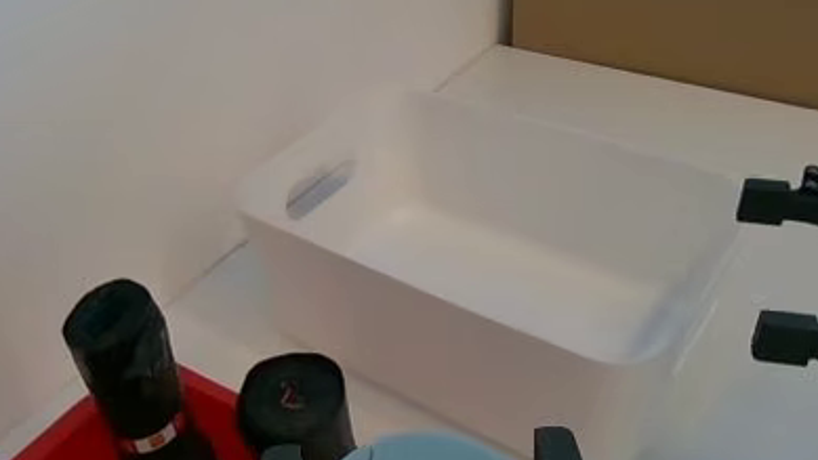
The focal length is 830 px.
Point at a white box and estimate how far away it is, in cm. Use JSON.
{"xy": [505, 267], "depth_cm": 64.2}
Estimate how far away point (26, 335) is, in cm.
53.8
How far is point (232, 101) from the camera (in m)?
0.64
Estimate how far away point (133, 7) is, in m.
0.54
